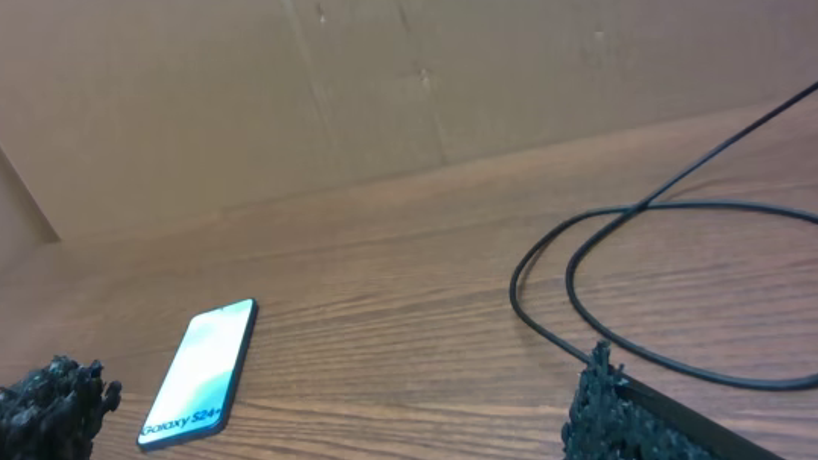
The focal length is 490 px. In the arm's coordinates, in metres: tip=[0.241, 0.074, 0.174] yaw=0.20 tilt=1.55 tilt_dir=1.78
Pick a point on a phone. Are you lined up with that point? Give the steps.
Phone: pixel (195, 398)
Spot straight below the gripper: below the picture
Error right in the picture ~ -0.196 m
Error up in the picture ~ 0.219 m
Picture right, in the arm's axes = (cos(yaw), sin(yaw)) = (cos(0.20), sin(0.20)) = (0.980, 0.199)
Picture up, in the arm's axes = (-sin(yaw), cos(yaw)) = (-0.199, 0.980)
Move = error right * picture right + error up * picture up = -0.196 * (0.980, 0.199) + 0.219 * (-0.199, 0.980) = (-0.236, 0.176) m
Target = tip + move = (0.241, 0.074) + (-0.236, 0.176) = (0.005, 0.250) m
Distance to move = sqrt((-0.236)**2 + 0.176**2) = 0.294 m
Lined up (within 0.02 m)? 0.294 >= 0.02, so no
